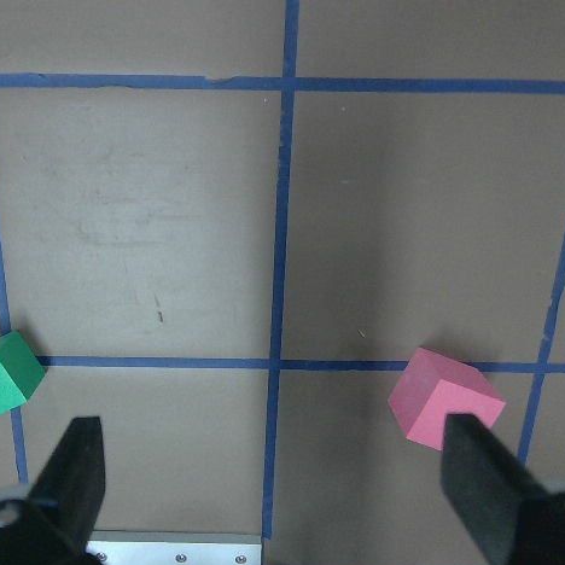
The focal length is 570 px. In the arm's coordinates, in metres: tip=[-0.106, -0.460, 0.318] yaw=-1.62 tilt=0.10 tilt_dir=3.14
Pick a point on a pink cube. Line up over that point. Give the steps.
Pink cube: at (437, 385)
Where the gripper would land: (252, 216)
Error right in the picture ≈ 0.145 m
Error up in the picture ≈ -0.127 m
Picture right, in the arm's axes = (cos(yaw), sin(yaw)) = (cos(-1.62), sin(-1.62)) = (-0.049, -0.999)
Picture up, in the arm's axes = (-sin(yaw), cos(yaw)) = (0.999, -0.049)
Move = error right × picture right + error up × picture up = 0.145 × (-0.049, -0.999) + (-0.127) × (0.999, -0.049) = (-0.134, -0.139) m
New position = tip + move = (-0.106, -0.460) + (-0.134, -0.139) = (-0.240, -0.599) m
Distance to move = √((-0.134)² + (-0.139)²) = 0.193 m
Already lined up (within 0.02 m)? 0.193 ≥ 0.02, so no
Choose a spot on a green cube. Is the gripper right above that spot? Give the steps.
Green cube: at (0, 373)
Where the gripper would land: (252, 216)
Error right in the picture ≈ -0.204 m
Error up in the picture ≈ -0.115 m
Picture right, in the arm's axes = (cos(yaw), sin(yaw)) = (cos(-1.62), sin(-1.62)) = (-0.049, -0.999)
Picture up, in the arm's axes = (-sin(yaw), cos(yaw)) = (0.999, -0.049)
Move = error right × picture right + error up × picture up = -0.204 × (-0.049, -0.999) + (-0.115) × (0.999, -0.049) = (-0.105, 0.209) m
New position = tip + move = (-0.106, -0.460) + (-0.105, 0.209) = (-0.211, -0.251) m
Distance to move = √((-0.105)² + 0.209²) = 0.234 m
Lined up (within 0.02 m)? 0.234 ≥ 0.02, so no
